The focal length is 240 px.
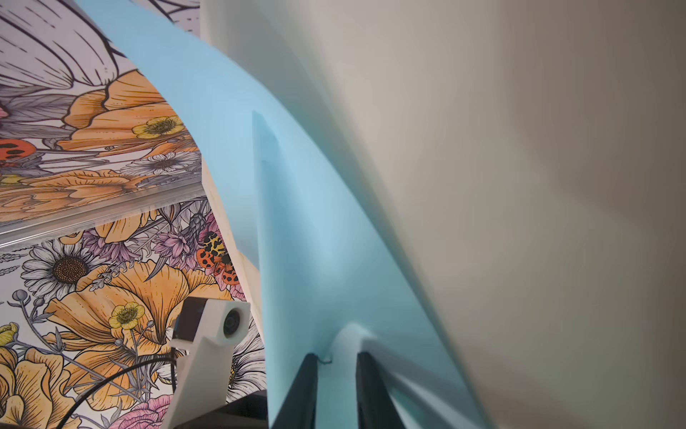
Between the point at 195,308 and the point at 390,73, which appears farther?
the point at 195,308

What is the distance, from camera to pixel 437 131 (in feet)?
0.17

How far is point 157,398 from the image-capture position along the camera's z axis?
596 mm

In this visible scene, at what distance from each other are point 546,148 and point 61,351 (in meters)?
0.85

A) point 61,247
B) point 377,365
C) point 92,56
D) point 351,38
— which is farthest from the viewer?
point 61,247

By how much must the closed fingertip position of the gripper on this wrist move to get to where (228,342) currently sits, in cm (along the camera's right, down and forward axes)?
(-9.3, 4.3, 10.7)

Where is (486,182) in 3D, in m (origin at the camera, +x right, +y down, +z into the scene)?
(0.029, -0.007, 0.047)

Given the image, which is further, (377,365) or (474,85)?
(377,365)

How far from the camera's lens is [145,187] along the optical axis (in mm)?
535

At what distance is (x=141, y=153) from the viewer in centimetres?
34.2

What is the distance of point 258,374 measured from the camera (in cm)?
70.1

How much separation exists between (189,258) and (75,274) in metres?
0.22

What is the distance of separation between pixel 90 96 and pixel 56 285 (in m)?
0.57

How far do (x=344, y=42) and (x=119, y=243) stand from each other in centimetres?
72.9

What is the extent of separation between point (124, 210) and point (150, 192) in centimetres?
6.3

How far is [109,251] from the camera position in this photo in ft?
1.83

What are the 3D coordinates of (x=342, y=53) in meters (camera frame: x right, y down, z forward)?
(0.001, -0.041, 0.062)

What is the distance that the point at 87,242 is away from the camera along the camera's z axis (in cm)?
54.0

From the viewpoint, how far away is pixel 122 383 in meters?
0.57

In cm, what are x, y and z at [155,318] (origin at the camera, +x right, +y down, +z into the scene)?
(-45.3, 22.1, 59.8)

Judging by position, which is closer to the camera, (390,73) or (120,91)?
(390,73)

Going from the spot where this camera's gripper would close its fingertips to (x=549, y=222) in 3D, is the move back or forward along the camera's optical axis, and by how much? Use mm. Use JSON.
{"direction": "back", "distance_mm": 52}

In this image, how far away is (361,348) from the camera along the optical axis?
0.328 ft

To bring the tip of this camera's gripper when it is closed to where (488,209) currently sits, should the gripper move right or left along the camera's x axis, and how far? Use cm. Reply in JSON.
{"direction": "right", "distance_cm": 3.0}

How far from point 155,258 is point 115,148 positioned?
0.39 m

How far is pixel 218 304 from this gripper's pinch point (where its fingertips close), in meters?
0.15

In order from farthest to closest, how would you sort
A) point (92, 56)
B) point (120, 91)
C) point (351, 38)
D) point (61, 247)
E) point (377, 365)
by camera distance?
point (61, 247) > point (120, 91) > point (92, 56) > point (377, 365) > point (351, 38)
